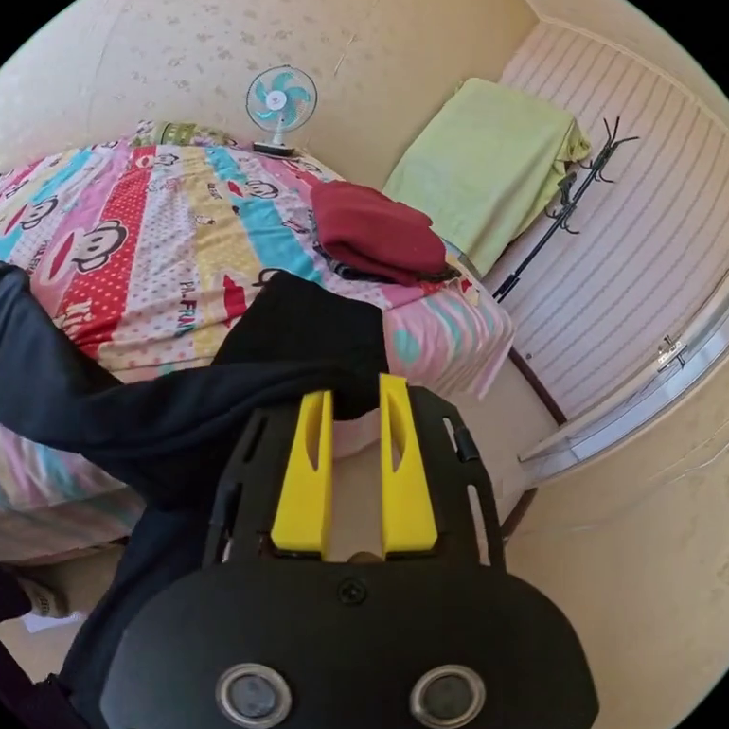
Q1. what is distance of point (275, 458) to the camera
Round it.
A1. Approximately 7 cm.

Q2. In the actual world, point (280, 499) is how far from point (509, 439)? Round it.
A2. It comes to 195 cm.

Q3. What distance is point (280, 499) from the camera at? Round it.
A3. Maybe 6 cm.

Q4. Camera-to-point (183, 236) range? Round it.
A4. I'd estimate 41 cm.

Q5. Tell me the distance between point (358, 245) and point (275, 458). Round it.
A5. Roughly 48 cm in a straight line.

